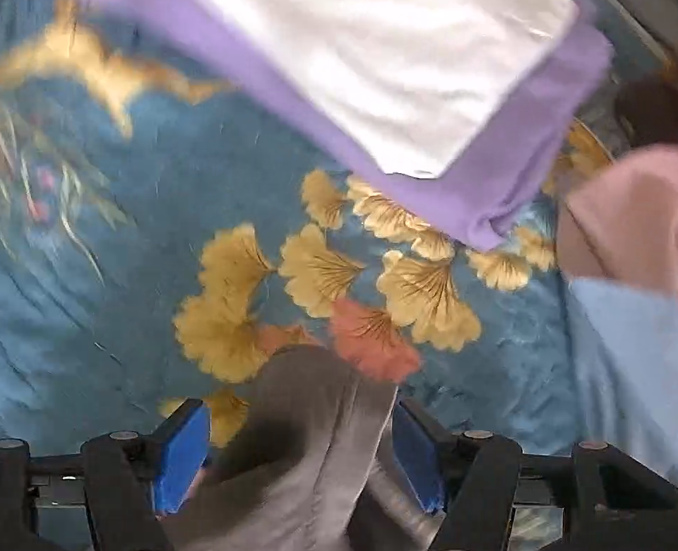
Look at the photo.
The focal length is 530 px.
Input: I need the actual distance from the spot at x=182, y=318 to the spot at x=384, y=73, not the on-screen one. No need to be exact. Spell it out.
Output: fifteen centimetres
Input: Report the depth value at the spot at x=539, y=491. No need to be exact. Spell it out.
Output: eight centimetres
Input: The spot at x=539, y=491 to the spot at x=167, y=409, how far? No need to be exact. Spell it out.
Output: sixteen centimetres
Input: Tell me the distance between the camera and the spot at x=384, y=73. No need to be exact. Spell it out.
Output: twenty-four centimetres
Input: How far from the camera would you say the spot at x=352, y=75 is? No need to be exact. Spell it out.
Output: twenty-four centimetres
